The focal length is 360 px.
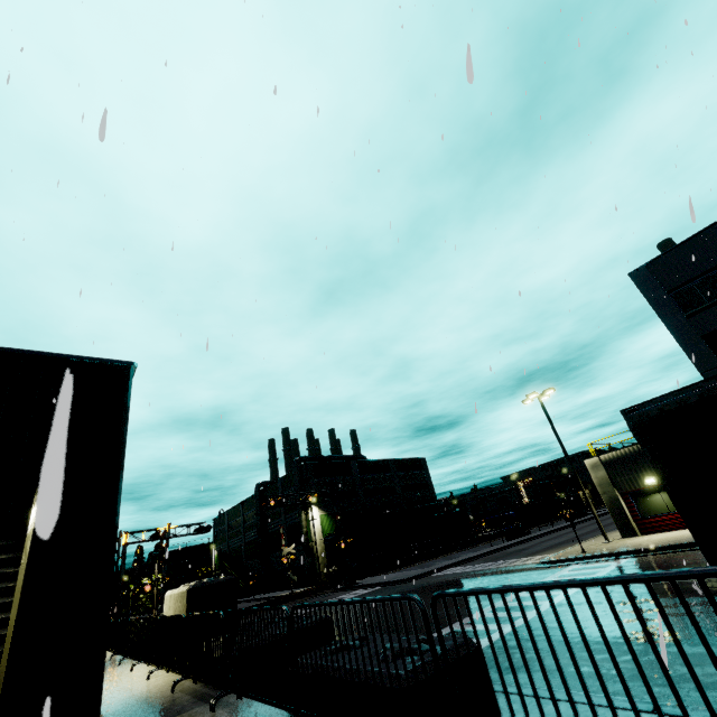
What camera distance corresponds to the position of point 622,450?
903 inches

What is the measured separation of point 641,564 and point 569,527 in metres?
36.0

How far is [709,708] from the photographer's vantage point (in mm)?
1336

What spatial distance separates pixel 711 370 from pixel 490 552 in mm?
25116

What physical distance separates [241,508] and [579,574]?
6119cm

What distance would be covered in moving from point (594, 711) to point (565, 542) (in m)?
35.6

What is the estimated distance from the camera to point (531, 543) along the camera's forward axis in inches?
1420

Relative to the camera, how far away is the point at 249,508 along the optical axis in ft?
209

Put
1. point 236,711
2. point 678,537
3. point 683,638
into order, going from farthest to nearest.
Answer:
point 678,537 > point 683,638 > point 236,711

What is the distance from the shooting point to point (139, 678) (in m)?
7.35

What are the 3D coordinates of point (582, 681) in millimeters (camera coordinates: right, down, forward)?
(1031, 1491, 1653)

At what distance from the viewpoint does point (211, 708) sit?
4.44 meters

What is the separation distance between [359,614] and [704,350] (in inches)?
959

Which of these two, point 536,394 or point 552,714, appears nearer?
point 552,714

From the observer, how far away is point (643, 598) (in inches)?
424

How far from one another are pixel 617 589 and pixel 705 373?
1504cm

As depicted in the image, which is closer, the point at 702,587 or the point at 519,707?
the point at 702,587

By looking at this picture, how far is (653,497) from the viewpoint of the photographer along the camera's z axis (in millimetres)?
21516

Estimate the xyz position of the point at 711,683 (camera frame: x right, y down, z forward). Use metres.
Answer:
(5.67, 5.22, 5.75)

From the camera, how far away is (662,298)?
22.2 metres

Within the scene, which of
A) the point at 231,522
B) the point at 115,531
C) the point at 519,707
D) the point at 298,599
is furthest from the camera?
the point at 231,522

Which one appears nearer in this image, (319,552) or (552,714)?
(552,714)

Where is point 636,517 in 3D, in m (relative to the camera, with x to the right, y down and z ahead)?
(17.02, 9.69, 21.92)
